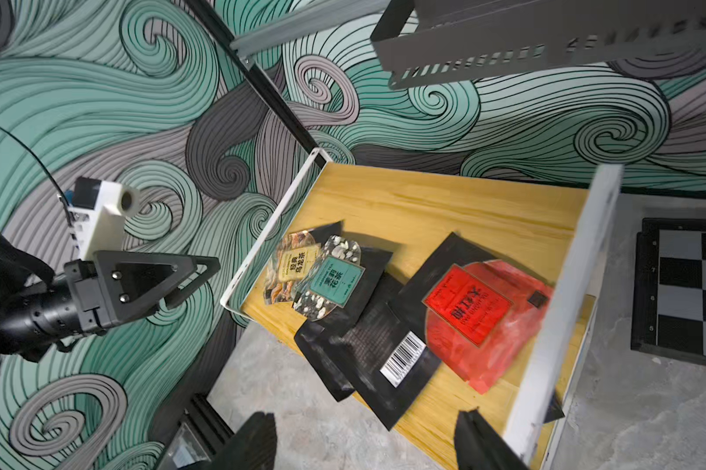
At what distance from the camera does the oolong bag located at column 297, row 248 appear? 31.8 cm.
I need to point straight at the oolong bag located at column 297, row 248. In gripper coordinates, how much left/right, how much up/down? Left 6.8 cm and down 4.5 cm.
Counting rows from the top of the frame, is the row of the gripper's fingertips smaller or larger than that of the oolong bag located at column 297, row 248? Larger.
